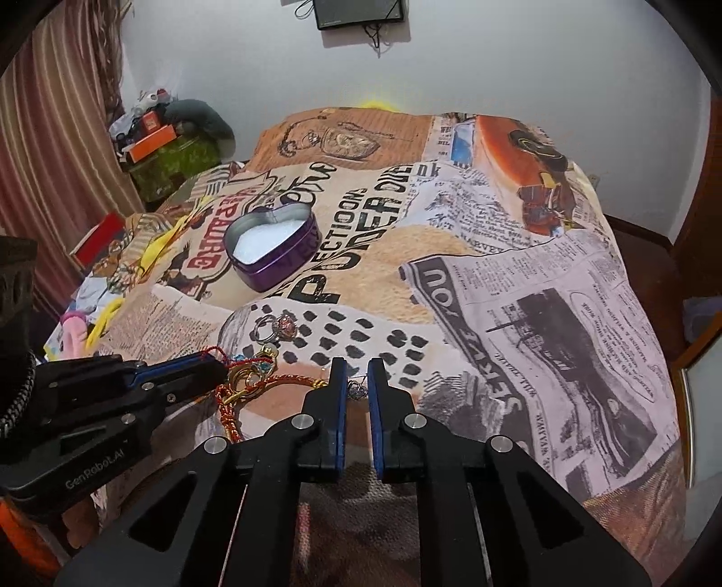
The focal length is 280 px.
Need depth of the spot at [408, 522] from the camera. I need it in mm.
80
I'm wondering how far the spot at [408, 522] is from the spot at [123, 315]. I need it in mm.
335
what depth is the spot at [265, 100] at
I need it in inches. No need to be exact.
48
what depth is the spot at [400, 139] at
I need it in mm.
580
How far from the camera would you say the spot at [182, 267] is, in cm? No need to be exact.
28
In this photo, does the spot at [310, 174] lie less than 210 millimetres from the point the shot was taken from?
no
